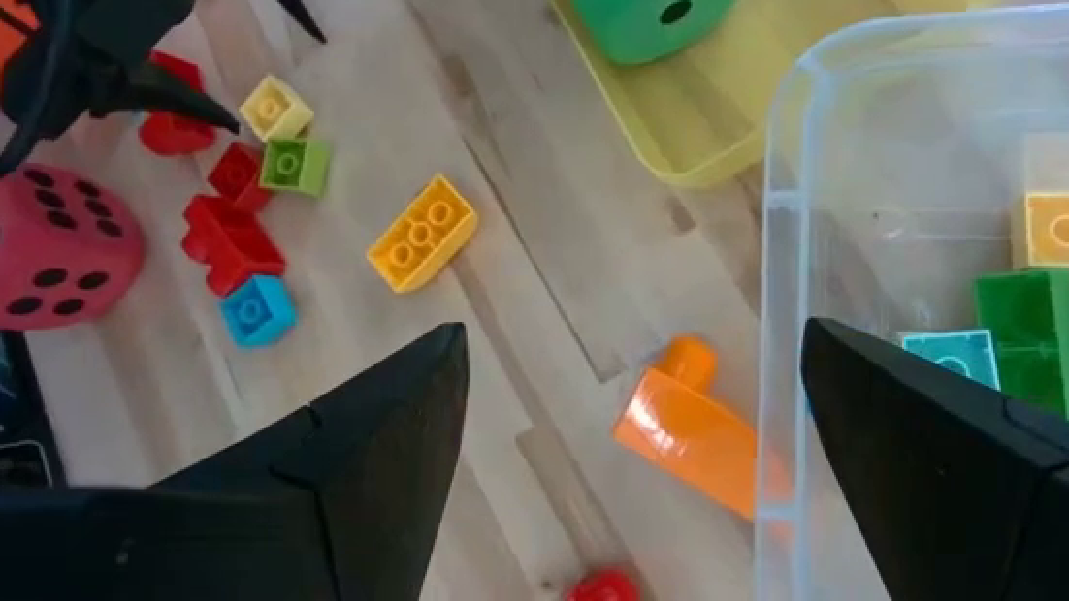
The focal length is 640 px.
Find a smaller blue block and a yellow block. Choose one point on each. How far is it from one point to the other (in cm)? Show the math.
Smaller blue block: at (259, 311), depth ~ 37.5 cm
Yellow block: at (431, 229), depth ~ 35.4 cm
Difference in the image plane ~ 11.9 cm
Depth difference = 37.5 - 35.4 = 2.1 cm
Straight-line distance = sqrt(difference in the image plane**2 + depth difference**2) = sqrt(11.9**2 + 2.1**2) = 12.1 cm
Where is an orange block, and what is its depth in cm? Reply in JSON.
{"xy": [678, 427], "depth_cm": 29.0}
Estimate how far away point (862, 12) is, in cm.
32.1
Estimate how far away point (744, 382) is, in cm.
31.3
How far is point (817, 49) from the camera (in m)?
0.18
